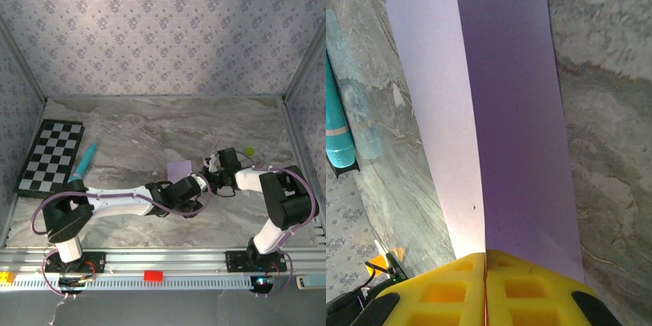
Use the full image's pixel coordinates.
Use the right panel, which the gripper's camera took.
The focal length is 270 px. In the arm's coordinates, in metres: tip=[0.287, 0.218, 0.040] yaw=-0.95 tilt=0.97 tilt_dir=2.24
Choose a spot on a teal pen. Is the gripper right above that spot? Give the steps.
Teal pen: at (326, 95)
Spot straight below the gripper: (539, 233)
Gap right in the picture ≈ -0.413 m
Gap up in the picture ≈ -0.012 m (as if seen from straight overhead; perspective puts the point's pixel above the landing spot)
Picture right, in the arm's axes = (cos(yaw), sin(yaw)) = (cos(-0.95), sin(-0.95)) = (0.582, -0.813)
Picture up, in the arm's axes = (-sin(yaw), cos(yaw)) = (0.813, 0.582)
Move = gap right × picture right + gap up × picture up = -0.413 × (0.582, -0.813) + (-0.012) × (0.813, 0.582) = (-0.250, 0.329) m
Target = tip + move = (0.287, 0.218) + (-0.250, 0.329) = (0.037, 0.547) m
Length of the move = √((-0.250)² + 0.329²) = 0.413 m
Lined up (within 0.02 m)? 0.413 ≥ 0.02, so no
